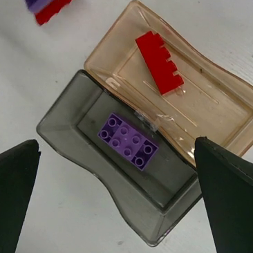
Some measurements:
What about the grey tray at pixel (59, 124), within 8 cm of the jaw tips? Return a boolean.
false
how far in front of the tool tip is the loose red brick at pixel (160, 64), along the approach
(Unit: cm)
~12.6 cm
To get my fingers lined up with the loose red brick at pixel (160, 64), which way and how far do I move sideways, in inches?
right 1.6 in
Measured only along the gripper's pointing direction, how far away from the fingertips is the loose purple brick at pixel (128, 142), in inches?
~3.1 in
